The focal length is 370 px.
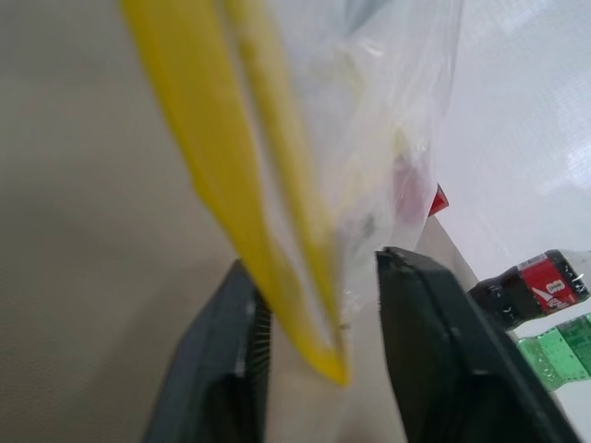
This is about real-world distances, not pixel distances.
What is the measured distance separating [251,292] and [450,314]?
3.6 centimetres

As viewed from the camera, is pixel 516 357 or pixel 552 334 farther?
pixel 552 334

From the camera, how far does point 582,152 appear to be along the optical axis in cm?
56.4

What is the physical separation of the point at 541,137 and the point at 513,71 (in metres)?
0.12

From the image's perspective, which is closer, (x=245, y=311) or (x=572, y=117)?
(x=245, y=311)

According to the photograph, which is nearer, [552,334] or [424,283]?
[424,283]

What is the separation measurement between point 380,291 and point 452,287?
1.9cm

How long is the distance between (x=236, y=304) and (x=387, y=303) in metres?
0.04

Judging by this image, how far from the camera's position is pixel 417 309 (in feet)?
0.22

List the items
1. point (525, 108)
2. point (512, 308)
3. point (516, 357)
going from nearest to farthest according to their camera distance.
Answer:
point (516, 357) < point (512, 308) < point (525, 108)

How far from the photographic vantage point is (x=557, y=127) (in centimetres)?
55.9

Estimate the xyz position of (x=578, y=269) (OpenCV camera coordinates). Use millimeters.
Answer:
(308, 51, 381)

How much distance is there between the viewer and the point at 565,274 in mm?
382

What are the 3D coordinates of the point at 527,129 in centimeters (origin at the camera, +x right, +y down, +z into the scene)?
(38.8, -15.0, 58.3)

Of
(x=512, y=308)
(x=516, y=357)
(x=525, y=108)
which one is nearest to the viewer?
(x=516, y=357)

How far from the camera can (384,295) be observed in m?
0.08

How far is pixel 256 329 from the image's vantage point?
0.07 meters

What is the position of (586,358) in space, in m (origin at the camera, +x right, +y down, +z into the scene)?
(0.320, 0.147, 0.384)

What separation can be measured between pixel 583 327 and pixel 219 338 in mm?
482

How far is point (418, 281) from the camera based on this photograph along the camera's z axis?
0.07m

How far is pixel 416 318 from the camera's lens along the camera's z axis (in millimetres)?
68

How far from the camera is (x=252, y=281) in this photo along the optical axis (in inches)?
2.83
